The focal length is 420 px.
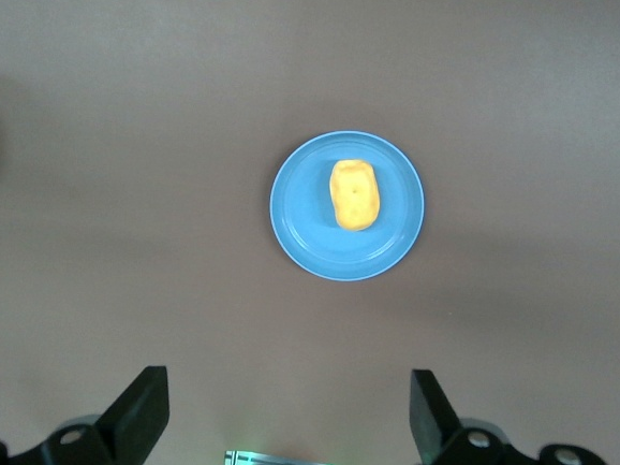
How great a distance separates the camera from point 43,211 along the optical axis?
1.910ft

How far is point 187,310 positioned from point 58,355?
0.736ft

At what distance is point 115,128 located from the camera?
544 mm

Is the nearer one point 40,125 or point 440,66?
point 440,66

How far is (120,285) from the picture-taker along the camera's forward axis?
60.8cm

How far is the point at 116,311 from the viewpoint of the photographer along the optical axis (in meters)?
0.621

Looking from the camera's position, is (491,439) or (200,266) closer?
(491,439)

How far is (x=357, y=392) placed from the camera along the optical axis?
2.087 feet

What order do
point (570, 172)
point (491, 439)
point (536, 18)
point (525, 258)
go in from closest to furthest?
point (491, 439) < point (536, 18) < point (570, 172) < point (525, 258)

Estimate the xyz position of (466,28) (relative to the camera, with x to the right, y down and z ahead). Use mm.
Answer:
(187, -244, 486)

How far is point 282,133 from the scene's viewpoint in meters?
0.534

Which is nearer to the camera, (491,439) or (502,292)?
(491,439)

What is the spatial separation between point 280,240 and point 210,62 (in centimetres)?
23.9

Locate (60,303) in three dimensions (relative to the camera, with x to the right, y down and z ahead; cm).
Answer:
(-37.0, 10.5, 62.1)

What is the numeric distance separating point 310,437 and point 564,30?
67.1cm

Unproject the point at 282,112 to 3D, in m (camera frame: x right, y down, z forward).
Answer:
(-0.035, -0.153, 0.527)

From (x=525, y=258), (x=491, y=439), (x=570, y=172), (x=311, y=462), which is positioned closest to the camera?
(x=491, y=439)

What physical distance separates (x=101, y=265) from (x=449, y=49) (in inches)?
21.71

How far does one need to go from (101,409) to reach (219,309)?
0.893ft

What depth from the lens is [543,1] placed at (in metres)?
0.473

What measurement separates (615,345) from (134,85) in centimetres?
75.7

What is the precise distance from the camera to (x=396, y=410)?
25.26 inches

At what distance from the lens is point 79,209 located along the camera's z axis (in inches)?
22.79
